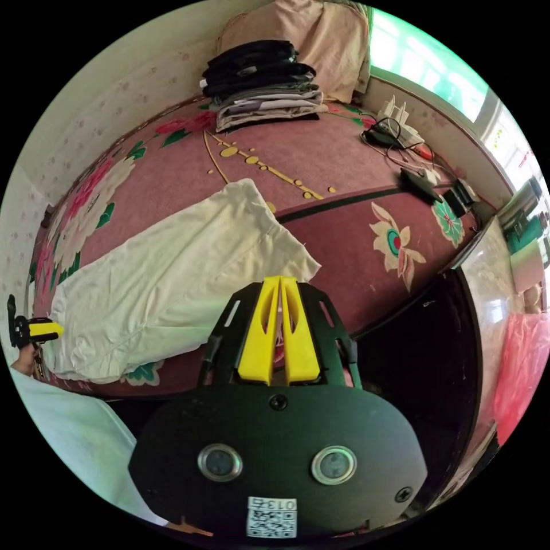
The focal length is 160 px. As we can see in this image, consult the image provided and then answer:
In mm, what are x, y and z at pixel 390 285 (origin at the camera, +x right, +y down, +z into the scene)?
(253, 11, 305)

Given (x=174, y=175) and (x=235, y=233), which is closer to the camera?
(x=235, y=233)

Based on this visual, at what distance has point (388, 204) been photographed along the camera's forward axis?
356mm

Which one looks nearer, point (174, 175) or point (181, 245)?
point (181, 245)

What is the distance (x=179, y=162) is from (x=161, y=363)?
2.184ft

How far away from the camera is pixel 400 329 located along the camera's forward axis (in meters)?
0.292

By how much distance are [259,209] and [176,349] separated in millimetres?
317

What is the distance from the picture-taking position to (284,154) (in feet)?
1.362

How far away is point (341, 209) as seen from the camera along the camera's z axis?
1.143 ft

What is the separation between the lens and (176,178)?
413 millimetres

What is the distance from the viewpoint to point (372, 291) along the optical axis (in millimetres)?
301

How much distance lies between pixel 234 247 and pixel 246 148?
1.397 feet

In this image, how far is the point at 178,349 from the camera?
25.5 cm

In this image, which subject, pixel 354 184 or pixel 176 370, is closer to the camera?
pixel 176 370

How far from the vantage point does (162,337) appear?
0.848 feet

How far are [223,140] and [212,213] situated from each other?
459 millimetres

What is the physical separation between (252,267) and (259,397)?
0.243 m

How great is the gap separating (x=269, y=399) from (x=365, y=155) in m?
0.690

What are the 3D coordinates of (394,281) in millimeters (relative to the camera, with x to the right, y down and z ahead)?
(267, 2, 307)

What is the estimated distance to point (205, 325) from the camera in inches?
10.45

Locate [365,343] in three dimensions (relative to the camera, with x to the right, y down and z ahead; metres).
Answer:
(0.183, 0.131, 0.288)
